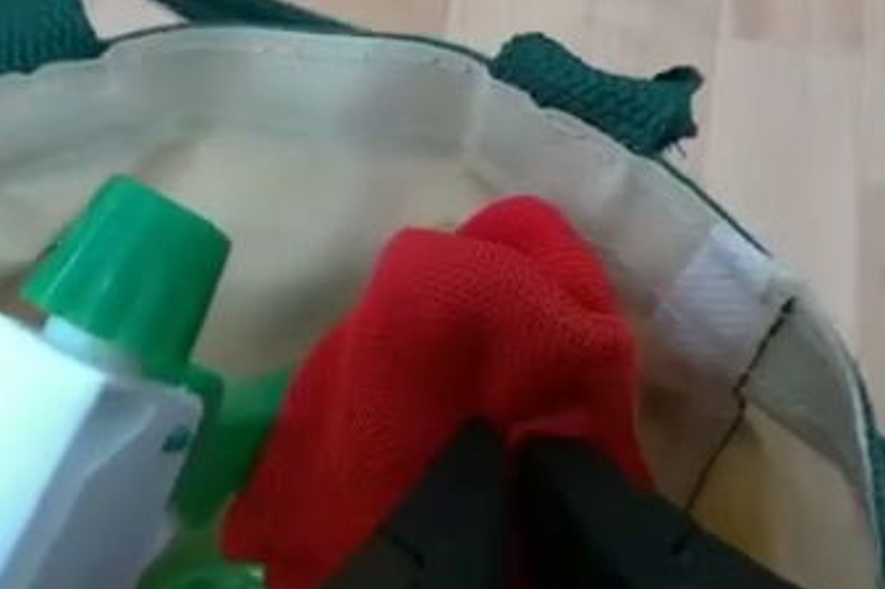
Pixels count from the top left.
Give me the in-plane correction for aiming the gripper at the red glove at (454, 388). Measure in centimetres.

left by 0.6 centimeters; up by 1.3 centimeters

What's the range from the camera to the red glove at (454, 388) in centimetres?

9.7 centimeters

